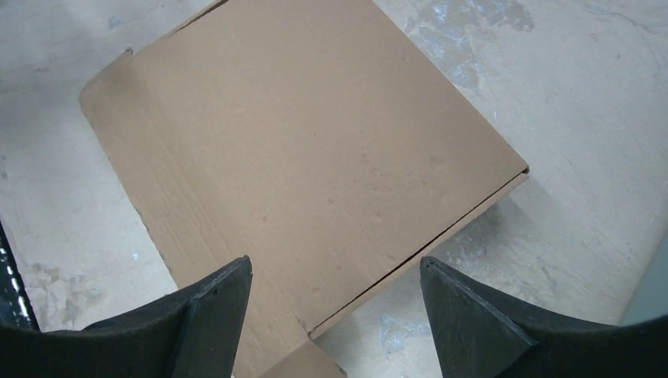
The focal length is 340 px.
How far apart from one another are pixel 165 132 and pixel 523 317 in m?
0.258

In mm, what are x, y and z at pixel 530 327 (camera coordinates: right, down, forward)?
(37, 26, 67)

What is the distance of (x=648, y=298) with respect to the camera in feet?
0.810

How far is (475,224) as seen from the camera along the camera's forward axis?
283 mm

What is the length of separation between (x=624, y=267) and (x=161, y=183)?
35.8cm

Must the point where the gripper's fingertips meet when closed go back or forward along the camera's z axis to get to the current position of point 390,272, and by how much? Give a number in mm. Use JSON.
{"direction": "forward", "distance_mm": 69}

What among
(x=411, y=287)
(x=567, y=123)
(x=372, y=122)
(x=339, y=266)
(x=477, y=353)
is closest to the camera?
(x=477, y=353)

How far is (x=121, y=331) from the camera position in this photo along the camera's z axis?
0.063 meters

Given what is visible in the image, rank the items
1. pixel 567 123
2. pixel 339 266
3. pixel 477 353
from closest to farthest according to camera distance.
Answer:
1. pixel 477 353
2. pixel 339 266
3. pixel 567 123

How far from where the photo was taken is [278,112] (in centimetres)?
25.2

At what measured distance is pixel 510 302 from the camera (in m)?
0.089

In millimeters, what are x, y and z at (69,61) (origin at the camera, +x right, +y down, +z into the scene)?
(-283, -138, 353)

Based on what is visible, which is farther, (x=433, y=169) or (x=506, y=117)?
(x=506, y=117)

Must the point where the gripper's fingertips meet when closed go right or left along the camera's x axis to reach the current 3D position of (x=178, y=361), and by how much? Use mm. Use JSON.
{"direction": "left", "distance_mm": 35}

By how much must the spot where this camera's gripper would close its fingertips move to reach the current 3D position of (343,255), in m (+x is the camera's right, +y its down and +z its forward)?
(0.004, 0.014, 0.074)

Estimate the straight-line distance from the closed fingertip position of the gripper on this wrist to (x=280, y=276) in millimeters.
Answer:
86

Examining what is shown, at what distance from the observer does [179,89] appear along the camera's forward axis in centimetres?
26.2

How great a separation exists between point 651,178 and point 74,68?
0.552m

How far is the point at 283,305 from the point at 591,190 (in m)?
0.265

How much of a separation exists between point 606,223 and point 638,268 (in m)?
0.040

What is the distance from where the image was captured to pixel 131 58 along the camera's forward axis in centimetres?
27.2

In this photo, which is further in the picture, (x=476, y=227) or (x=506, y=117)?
(x=506, y=117)

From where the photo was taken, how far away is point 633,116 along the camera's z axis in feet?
0.971

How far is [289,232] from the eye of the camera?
0.750ft

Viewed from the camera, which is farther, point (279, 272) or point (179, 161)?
point (179, 161)

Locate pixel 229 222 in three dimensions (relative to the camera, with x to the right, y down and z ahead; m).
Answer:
(-0.076, 0.020, 0.233)

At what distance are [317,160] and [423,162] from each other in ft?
0.241
